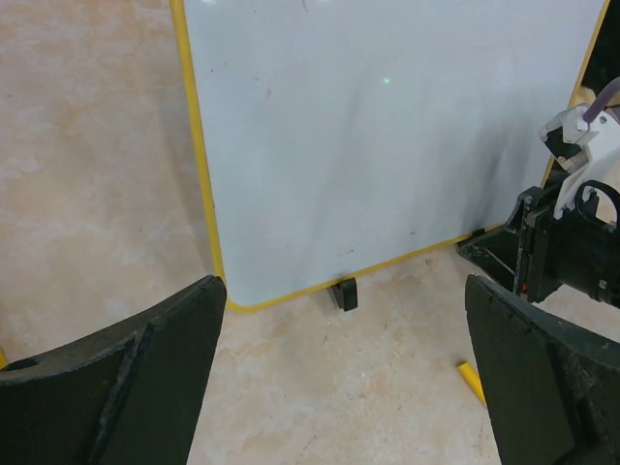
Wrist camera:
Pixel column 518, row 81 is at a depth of 324 mm.
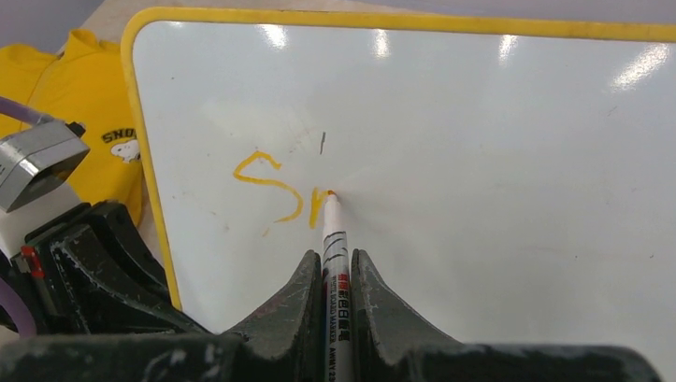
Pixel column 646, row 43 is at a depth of 142 mm.
